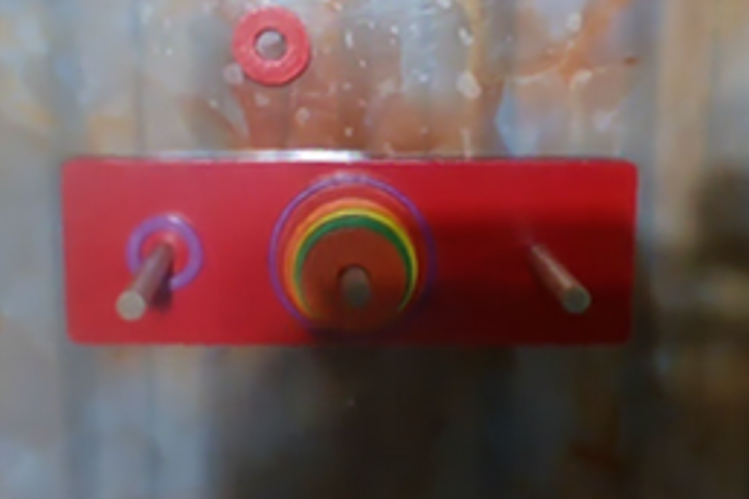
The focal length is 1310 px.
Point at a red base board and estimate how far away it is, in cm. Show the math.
Position in the image: (500, 204)
Edge pixels: (65, 250), (634, 250)
Size in pixels = 634 − 65 = 569 px
Real size ≈ 17.9 cm
Depth = focal length × real size / size in pixels = 1310 × 17.9 / 569 = 41.2 cm
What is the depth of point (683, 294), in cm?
42.6
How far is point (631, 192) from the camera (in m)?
0.412
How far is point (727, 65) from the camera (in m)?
0.411
